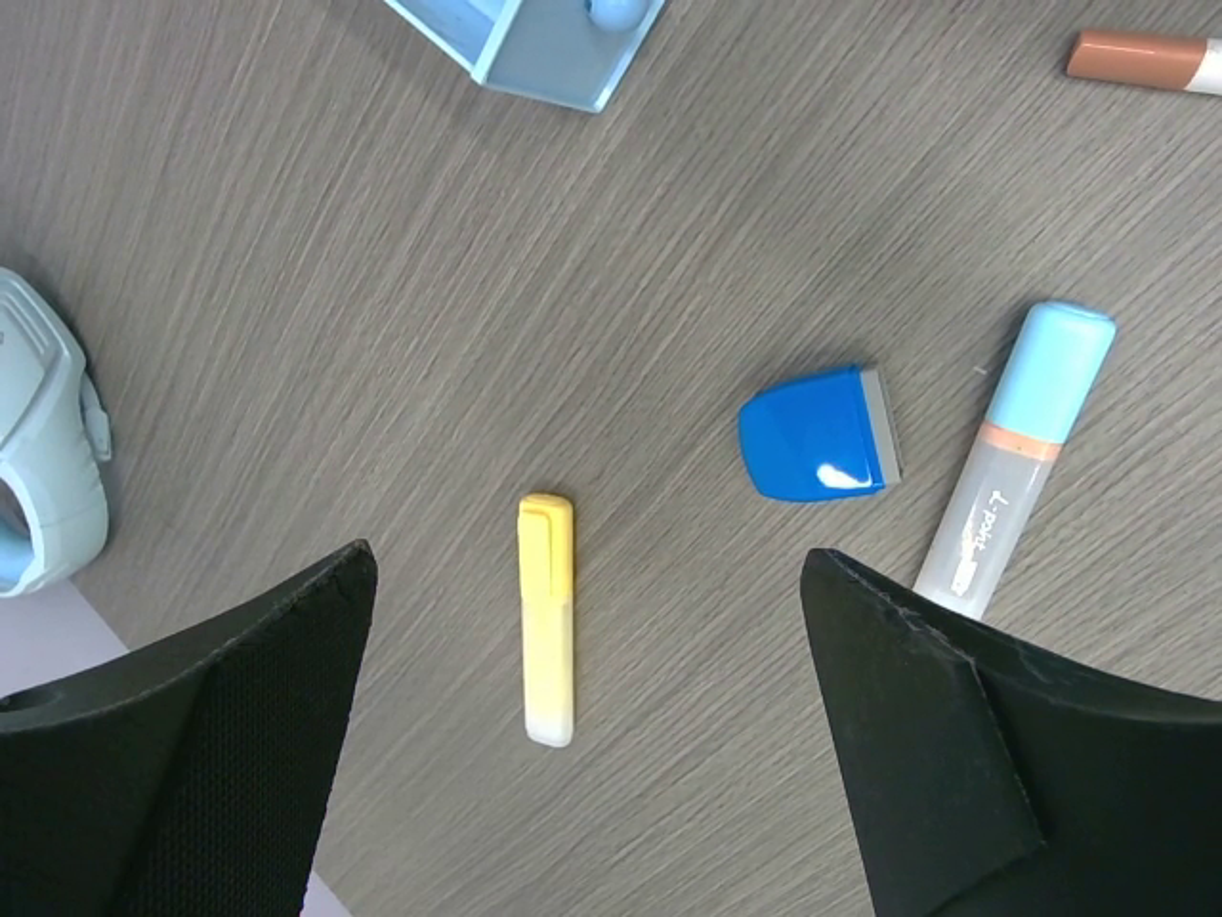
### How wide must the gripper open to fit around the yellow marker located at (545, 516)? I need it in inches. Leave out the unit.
0.9

